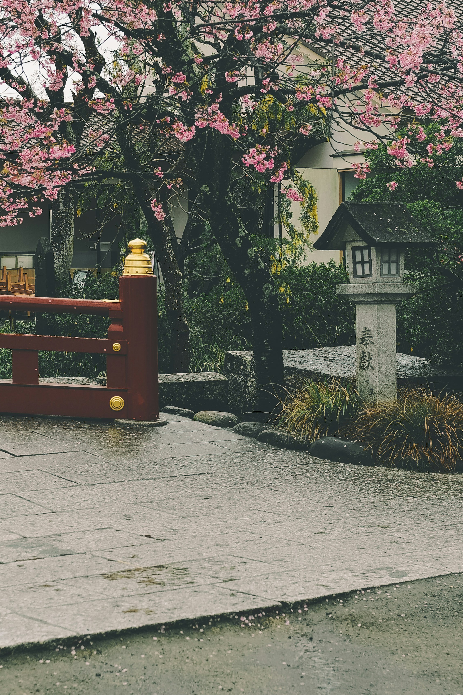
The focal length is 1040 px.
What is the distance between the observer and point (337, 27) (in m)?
11.8

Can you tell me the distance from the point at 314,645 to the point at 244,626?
1.08 feet

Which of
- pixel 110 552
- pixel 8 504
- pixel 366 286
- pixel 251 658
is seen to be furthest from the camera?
pixel 366 286

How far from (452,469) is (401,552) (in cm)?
291

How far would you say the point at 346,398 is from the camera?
9.19 m

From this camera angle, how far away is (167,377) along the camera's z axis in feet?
36.8

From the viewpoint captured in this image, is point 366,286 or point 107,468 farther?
point 366,286

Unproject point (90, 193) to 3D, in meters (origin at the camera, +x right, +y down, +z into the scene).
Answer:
(-2.26, -2.45, 16.66)

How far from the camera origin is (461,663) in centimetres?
397

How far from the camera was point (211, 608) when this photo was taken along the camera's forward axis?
4.38 meters

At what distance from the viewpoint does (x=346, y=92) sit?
30.5 feet

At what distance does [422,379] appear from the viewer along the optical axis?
10.2m

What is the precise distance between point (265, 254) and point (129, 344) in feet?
5.48

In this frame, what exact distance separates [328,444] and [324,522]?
94.0 inches

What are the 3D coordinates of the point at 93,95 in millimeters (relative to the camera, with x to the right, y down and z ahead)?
(-1617, -2941, 12312)

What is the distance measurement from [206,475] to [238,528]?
158cm

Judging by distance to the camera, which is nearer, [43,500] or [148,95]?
[43,500]

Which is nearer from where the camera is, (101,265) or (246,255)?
(246,255)

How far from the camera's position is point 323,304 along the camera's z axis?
15425 millimetres

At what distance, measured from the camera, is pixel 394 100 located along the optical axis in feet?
31.6

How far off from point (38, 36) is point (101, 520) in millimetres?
6103

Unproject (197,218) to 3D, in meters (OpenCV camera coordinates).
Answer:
(-0.48, -1.83, 14.99)

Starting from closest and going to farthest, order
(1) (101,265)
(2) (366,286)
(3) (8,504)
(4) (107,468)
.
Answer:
1. (3) (8,504)
2. (4) (107,468)
3. (2) (366,286)
4. (1) (101,265)
